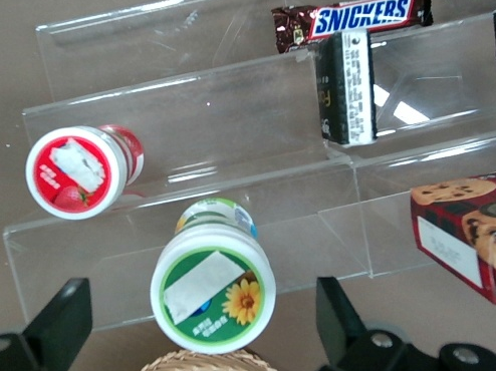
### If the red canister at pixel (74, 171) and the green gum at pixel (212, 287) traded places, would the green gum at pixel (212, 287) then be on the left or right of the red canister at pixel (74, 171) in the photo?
left

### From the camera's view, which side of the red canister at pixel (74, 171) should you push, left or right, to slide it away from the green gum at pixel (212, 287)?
right

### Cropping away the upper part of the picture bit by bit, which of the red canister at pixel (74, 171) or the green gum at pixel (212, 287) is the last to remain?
the green gum

